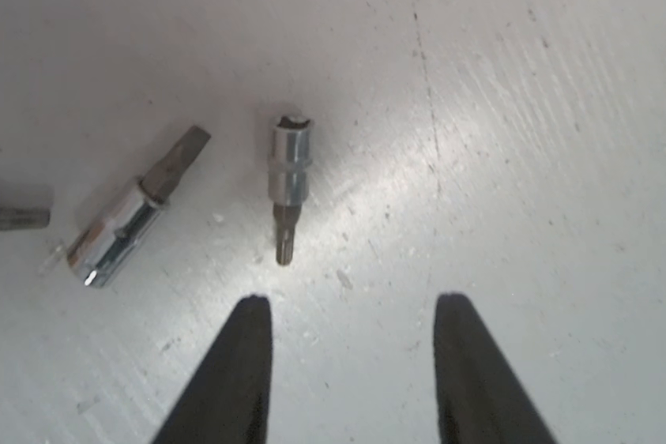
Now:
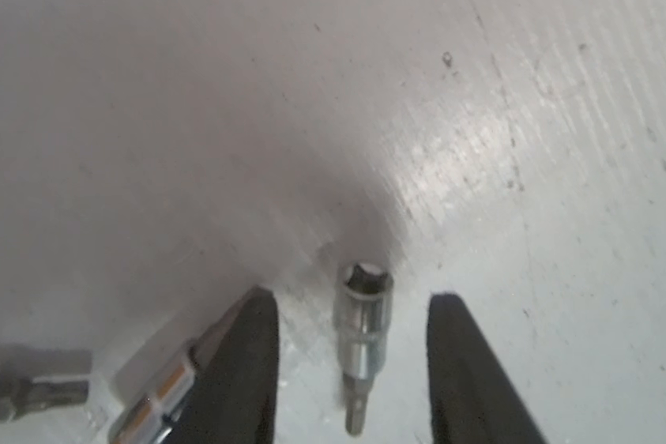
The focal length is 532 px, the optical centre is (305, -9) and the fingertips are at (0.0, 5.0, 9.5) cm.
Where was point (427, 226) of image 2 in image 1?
[343, 86]
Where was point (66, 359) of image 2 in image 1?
[30, 191]
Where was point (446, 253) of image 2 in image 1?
[361, 111]
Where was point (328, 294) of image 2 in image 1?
[259, 141]
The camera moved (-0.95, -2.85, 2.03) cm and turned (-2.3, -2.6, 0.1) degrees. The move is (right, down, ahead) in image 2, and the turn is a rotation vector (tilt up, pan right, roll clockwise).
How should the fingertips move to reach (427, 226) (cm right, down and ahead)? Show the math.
In image 1: (343, 86)
Lens distortion: small
Corrected for the turn = (343, 86) rotated by (2.3, 2.6, -0.1) degrees = (367, 64)
Shift in y = 64 - 226 = -162 px
Pixels from centre = 64 - (-9) = 73 px
Depth = (focal length * move down - pixels from centre * move ahead) / shift = (532 * (-2.85) - 73 * 2.03) / (-162) = (-1516.2 - 148.19) / (-162) = -1664.39 / (-162) = 10.3 cm
Right of the camera: about 2.3 cm
Down from the camera: about 4.2 cm
Offset = (right, down, depth) - fingertips = (2.3, 4.2, 10.3) - (0.0, 5.0, 9.5) = (2.3, -0.8, 0.8) cm
Is that point where the fingertips would close? maybe
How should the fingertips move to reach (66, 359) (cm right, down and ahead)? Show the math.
In image 1: (30, 191)
Lens distortion: small
Corrected for the turn = (30, 191) rotated by (2.3, 2.6, -0.1) degrees = (64, 163)
Shift in y = 163 - 359 = -196 px
Pixels from centre = 163 - (-9) = 172 px
Depth = (focal length * move down - pixels from centre * move ahead) / shift = (532 * (-2.85) - 172 * 2.03) / (-196) = (-1516.2 - 349.16) / (-196) = -1865.36 / (-196) = 9.5 cm
Right of the camera: about -4.3 cm
Down from the camera: about 6.2 cm
Offset = (right, down, depth) - fingertips = (-4.3, 6.2, 9.5) - (0.0, 5.0, 9.5) = (-4.3, 1.2, 0.0) cm
Is that point where the fingertips would close? maybe
